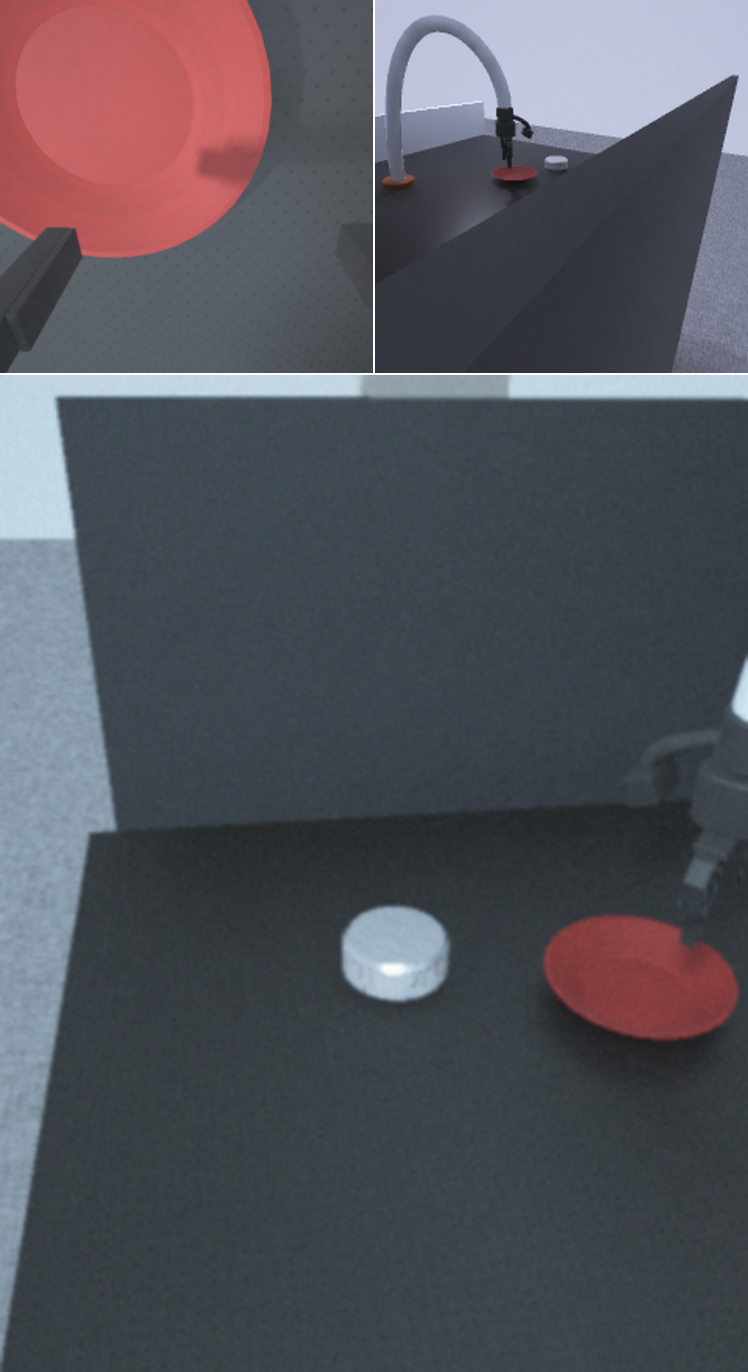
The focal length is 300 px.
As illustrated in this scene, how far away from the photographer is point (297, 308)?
208 millimetres

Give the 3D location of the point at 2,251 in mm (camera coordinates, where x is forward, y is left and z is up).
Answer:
(191, 112, -40)

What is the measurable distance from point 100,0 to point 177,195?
92 millimetres

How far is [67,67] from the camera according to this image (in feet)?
0.46

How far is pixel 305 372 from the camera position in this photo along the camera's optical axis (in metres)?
0.24

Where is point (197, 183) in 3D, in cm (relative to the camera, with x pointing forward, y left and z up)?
(15.3, -0.6, 0.1)

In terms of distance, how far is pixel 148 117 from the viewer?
14.8 cm

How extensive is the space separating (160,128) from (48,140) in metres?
0.06

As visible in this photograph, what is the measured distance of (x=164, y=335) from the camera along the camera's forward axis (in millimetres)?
222

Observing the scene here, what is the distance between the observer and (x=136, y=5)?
0.13 metres

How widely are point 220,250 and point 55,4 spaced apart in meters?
0.15

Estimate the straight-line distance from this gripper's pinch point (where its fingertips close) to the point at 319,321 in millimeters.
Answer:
166

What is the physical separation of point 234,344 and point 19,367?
0.17m

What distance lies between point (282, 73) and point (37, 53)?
0.365 ft

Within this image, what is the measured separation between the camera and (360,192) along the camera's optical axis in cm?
16.8

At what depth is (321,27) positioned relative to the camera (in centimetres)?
13.3

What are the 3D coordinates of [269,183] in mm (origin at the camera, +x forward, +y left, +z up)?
(167, -46, 1)

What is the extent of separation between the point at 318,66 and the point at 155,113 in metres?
0.08

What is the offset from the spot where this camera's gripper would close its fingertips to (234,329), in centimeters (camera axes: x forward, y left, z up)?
(12.0, -2.8, -8.6)

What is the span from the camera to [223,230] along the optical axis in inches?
7.12
